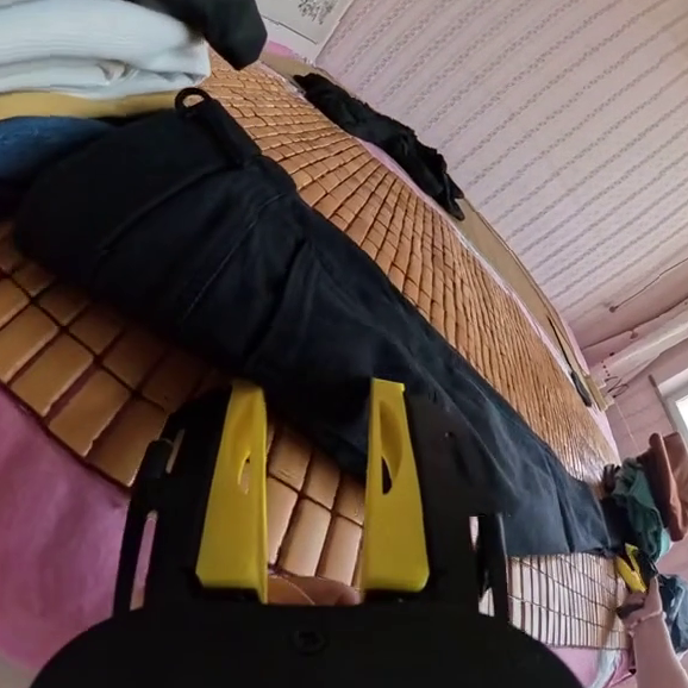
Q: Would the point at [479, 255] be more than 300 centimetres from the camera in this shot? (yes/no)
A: No.
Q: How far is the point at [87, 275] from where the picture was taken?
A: Around 15.4 centimetres.
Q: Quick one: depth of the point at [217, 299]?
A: Roughly 16.9 centimetres.
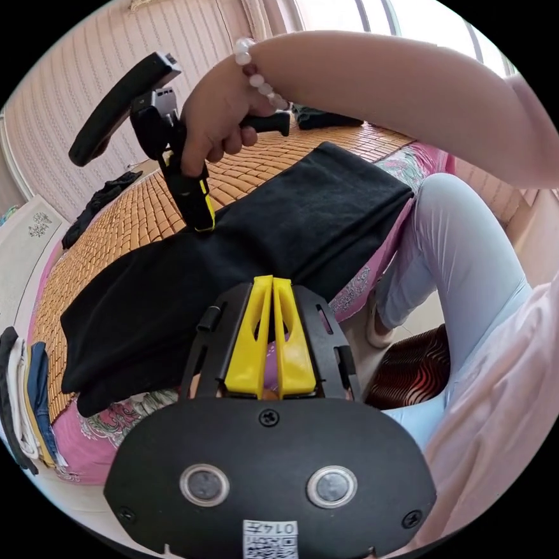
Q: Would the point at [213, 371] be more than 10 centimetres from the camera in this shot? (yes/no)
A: No.
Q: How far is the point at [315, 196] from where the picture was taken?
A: Around 27.8 centimetres.
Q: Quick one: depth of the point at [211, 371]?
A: Roughly 6.3 centimetres.
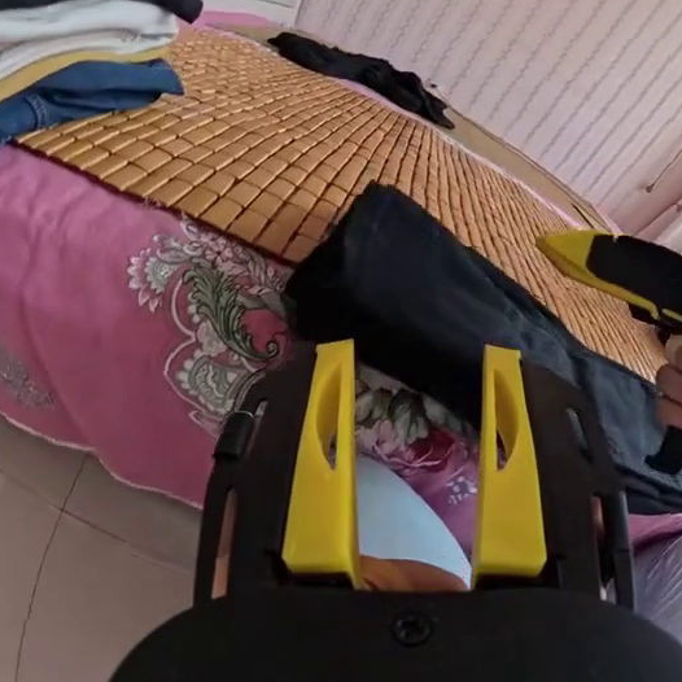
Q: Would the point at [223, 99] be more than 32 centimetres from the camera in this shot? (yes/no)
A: Yes.
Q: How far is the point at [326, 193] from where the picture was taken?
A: Around 47.9 centimetres.
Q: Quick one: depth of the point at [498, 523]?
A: Roughly 6.2 centimetres.
